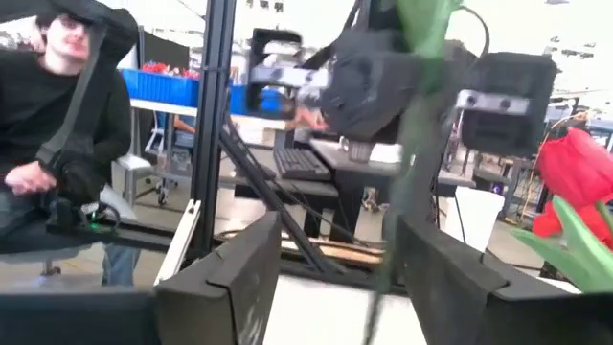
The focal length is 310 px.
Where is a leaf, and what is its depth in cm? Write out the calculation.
Position in the image: (586, 247)
Edges: (571, 251), (593, 235)
Span in pixels = sqrt((593 - 571)^2 + (251 - 235)^2) = 27 px
True span: about 1.4 cm
Depth = focal length * true span / span in pixels = 310 * 1.4 / 27 = 16.1 cm
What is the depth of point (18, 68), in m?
1.126
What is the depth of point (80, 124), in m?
0.529
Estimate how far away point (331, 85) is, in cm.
19.4
